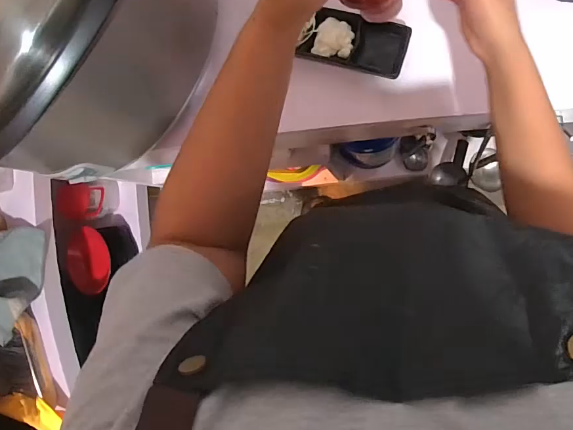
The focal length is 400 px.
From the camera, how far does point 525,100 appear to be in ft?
0.915

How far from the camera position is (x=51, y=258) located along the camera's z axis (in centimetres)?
61.4

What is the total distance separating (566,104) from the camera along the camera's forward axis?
434mm

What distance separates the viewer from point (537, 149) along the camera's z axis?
0.281 m

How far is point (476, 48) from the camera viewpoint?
0.308m

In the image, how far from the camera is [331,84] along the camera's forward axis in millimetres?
439

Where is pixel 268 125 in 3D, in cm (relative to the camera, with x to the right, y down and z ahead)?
(-1.5, -6.6, 30.0)

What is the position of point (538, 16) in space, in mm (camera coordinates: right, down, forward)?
(326, -272, 416)

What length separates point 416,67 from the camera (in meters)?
0.434

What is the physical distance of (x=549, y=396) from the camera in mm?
142

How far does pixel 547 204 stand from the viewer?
28.6cm
